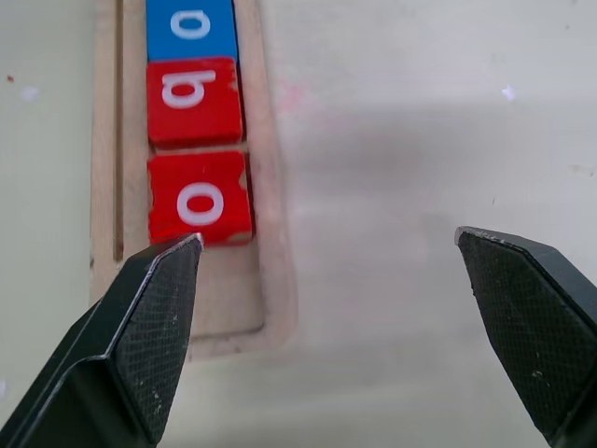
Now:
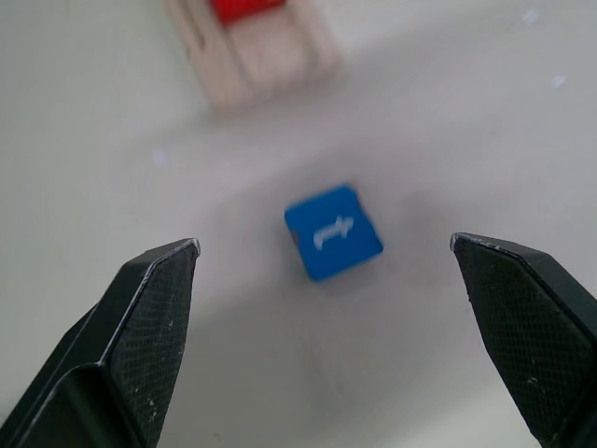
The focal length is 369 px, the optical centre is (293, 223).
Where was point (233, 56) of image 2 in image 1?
hidden
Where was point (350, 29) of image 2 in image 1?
[332, 262]
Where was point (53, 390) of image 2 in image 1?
on the gripper
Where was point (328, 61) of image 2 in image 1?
[287, 302]
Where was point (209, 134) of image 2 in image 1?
hidden
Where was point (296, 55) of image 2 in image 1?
[243, 283]
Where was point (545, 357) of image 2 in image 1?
on the gripper
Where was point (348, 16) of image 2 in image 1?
[336, 242]
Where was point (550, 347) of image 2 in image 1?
on the gripper
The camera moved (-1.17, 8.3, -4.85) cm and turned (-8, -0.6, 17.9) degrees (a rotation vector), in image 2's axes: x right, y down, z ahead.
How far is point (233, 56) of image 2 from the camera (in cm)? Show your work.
Match in image 1: hidden, so can't triangulate
Estimated depth ≈ 16.3 cm
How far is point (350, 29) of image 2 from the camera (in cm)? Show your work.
Match in image 1: (332, 262)
Lens distortion: small
Without the rotation = (332, 262) rotated by (8, 0.6, -17.9) degrees = (338, 197)
Parallax in y = 197 − 29 = 168 px
Pixels from centre = 197 − 223 = -26 px
Depth = (focal length × move down − pixels from centre × move ahead) / parallax = (369 × 8.3 − (-26) × (-4.85)) / 168 = (3062.7 − 126.1) / 168 = 2936.6 / 168 = 17.5 cm
